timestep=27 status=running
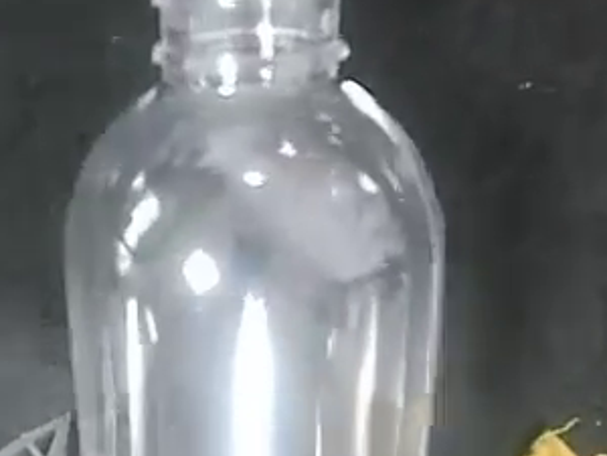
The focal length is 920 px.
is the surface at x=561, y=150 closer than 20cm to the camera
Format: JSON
{"result": true}

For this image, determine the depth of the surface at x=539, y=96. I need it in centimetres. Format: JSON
{"result_cm": 12}

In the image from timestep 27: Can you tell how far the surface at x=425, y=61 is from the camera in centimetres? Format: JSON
{"result_cm": 12}

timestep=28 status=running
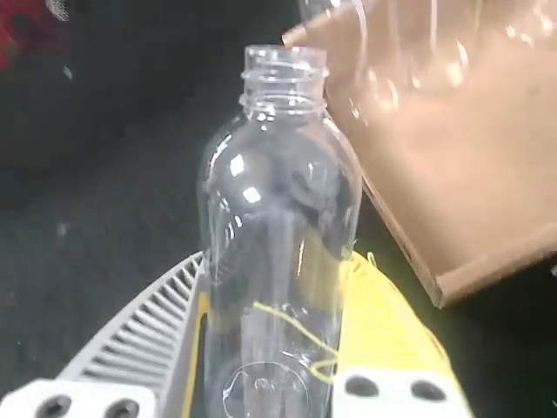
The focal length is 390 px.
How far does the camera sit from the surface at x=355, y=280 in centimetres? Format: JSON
{"result_cm": 12}

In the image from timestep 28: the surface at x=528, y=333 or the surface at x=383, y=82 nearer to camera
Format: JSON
{"result": "surface at x=528, y=333"}

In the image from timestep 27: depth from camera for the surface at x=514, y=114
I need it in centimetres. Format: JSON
{"result_cm": 12}

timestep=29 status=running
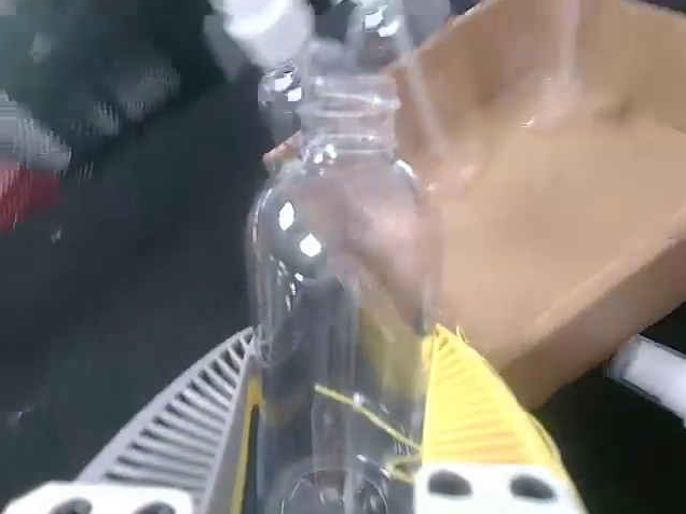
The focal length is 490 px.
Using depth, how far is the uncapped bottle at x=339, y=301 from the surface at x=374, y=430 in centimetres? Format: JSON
{"result_cm": 3}

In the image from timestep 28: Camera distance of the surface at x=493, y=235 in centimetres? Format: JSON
{"result_cm": 20}

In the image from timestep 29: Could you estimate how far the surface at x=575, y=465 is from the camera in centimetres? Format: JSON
{"result_cm": 16}

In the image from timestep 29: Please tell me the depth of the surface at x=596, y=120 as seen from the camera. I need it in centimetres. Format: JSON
{"result_cm": 24}

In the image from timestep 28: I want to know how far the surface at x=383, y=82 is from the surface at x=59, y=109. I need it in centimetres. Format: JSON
{"result_cm": 31}

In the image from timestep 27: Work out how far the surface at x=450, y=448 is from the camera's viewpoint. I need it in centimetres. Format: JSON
{"result_cm": 14}

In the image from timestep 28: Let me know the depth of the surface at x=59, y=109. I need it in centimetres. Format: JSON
{"result_cm": 39}

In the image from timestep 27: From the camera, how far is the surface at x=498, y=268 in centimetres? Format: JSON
{"result_cm": 13}

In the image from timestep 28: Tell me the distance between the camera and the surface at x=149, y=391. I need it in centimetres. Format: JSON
{"result_cm": 7}

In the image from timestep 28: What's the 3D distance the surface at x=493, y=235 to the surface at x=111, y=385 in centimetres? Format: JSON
{"result_cm": 19}

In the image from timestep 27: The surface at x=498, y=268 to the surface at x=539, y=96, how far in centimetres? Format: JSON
{"result_cm": 2}

